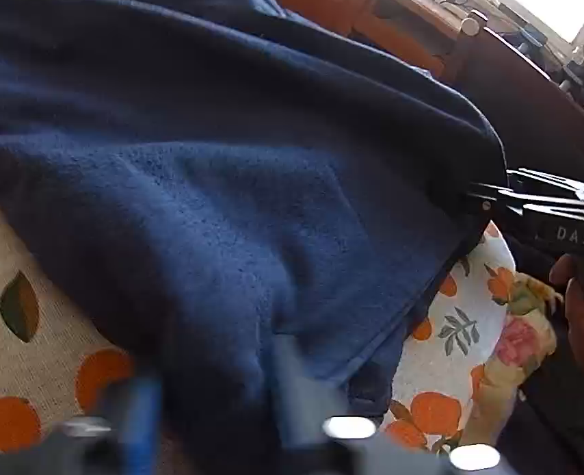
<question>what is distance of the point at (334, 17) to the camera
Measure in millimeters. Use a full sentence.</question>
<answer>Along the camera's viewing axis, the point at (334, 17) is 1248 mm out.</answer>
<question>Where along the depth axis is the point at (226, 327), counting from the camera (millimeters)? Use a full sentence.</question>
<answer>The point at (226, 327) appears at a camera distance of 110 mm.</answer>
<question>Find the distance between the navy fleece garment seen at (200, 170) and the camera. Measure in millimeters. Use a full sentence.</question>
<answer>From the lens, the navy fleece garment seen at (200, 170) is about 159 mm away.</answer>
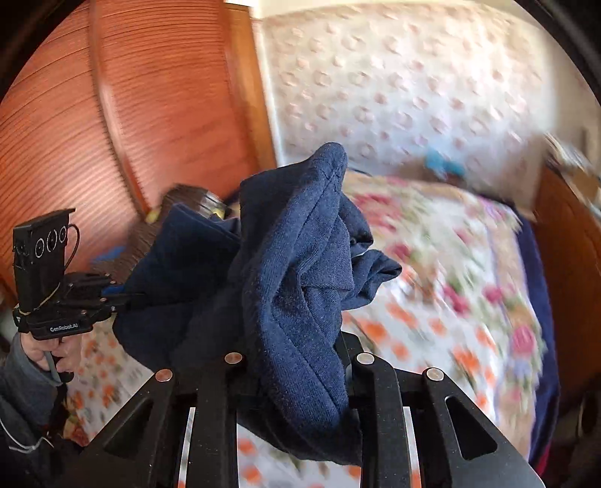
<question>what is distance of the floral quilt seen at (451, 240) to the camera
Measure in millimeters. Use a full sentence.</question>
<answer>Along the camera's viewing axis, the floral quilt seen at (451, 240) is 741 mm out.</answer>
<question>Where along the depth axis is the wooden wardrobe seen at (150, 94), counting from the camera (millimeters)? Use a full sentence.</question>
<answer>The wooden wardrobe seen at (150, 94) appears at a camera distance of 701 mm.</answer>
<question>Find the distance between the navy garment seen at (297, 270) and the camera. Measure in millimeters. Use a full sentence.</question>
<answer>From the lens, the navy garment seen at (297, 270) is about 93 mm away.</answer>
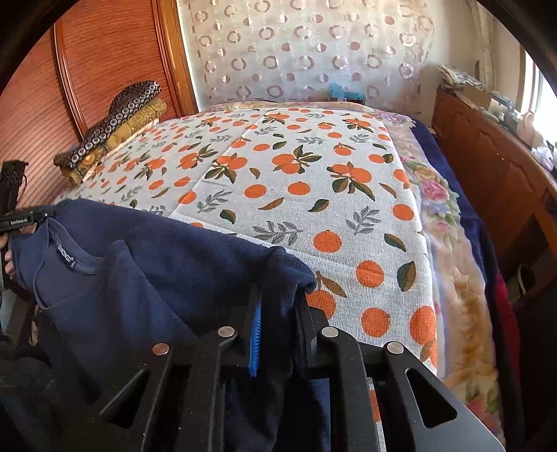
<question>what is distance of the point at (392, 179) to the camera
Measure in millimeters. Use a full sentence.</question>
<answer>Along the camera's viewing axis, the point at (392, 179) is 206 mm out.</answer>
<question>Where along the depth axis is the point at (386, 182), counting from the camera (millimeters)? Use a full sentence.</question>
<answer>The point at (386, 182) appears at a camera distance of 202 mm.</answer>
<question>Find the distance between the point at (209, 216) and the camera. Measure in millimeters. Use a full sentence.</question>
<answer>From the lens, the point at (209, 216) is about 190 mm away.</answer>
